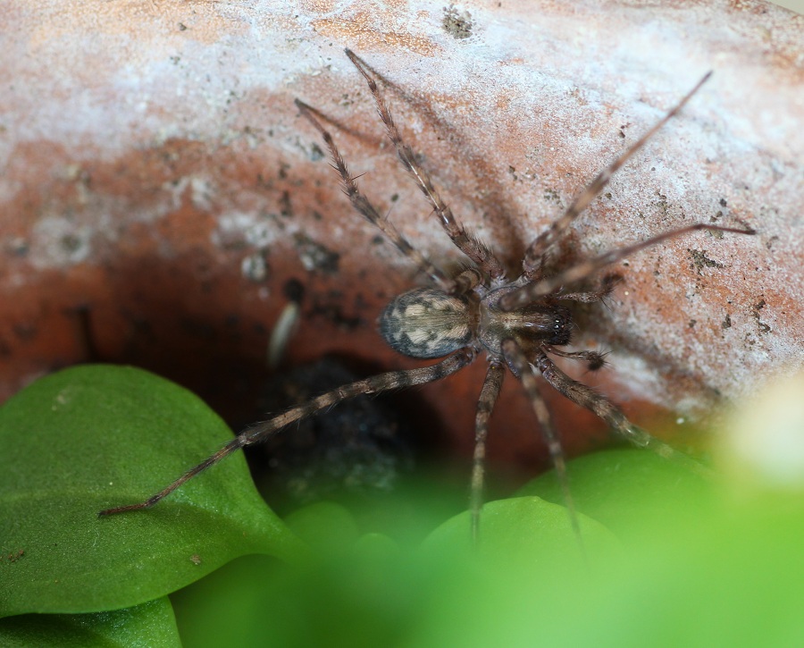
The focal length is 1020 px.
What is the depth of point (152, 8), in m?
0.058
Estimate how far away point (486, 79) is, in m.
0.055
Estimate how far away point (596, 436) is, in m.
0.069
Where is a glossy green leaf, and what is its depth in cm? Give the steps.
Pixel: (631, 490)
Edge pixels: (525, 484), (715, 497)
Apparent span = √((715 − 525)² + (497 − 484)²) = 190 px
True span ≈ 1.1 cm
Distance from the camera = focal length × true span / apparent span = 1020 × 1.1 / 190 = 5.9 cm
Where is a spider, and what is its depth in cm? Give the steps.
Pixel: (480, 317)
Edge pixels: (100, 514), (752, 232)
Apparent span = √((752 − 100)² + (514 − 232)²) = 710 px
True span ≈ 4.7 cm
Distance from the camera = focal length × true span / apparent span = 1020 × 4.7 / 710 = 6.8 cm
